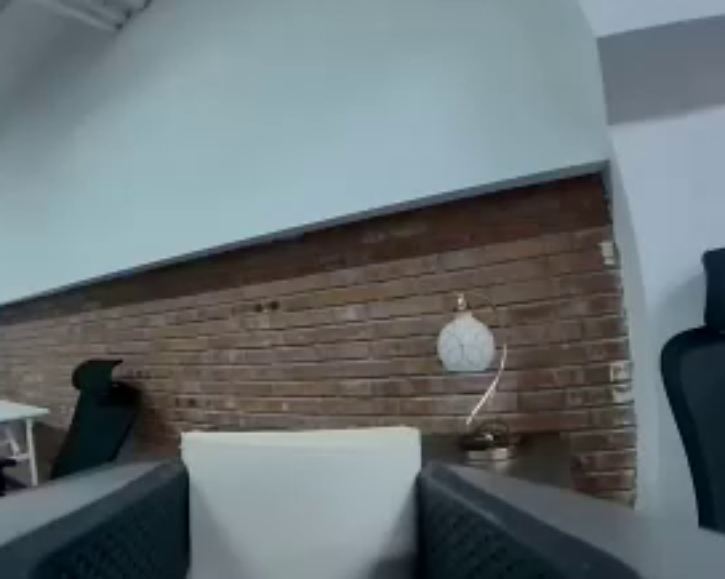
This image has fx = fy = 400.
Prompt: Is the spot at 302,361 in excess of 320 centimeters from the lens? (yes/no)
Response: no

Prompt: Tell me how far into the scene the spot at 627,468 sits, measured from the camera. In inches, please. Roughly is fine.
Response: 38 inches

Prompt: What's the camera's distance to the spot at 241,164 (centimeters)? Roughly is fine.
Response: 130 centimeters

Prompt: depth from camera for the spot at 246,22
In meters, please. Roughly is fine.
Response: 1.32 meters

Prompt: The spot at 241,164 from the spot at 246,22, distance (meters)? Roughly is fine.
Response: 0.59 meters

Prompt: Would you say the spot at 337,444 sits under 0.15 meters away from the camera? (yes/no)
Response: yes

